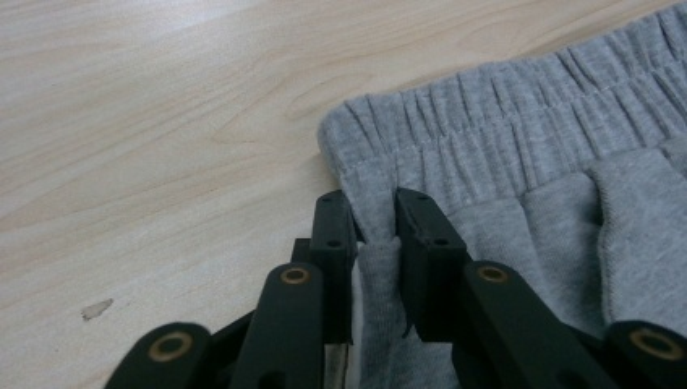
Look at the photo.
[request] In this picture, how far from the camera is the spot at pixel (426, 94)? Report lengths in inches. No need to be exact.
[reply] The camera is 5in from the spot at pixel (426, 94).
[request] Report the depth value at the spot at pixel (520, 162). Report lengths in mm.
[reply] 116mm or so.
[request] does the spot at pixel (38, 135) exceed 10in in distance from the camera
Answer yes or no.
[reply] No
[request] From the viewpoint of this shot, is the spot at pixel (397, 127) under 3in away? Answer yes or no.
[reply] No
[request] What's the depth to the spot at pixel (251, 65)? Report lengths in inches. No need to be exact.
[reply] 5in from the camera.
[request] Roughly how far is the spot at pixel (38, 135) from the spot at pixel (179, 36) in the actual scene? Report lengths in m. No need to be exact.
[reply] Around 0.06m.
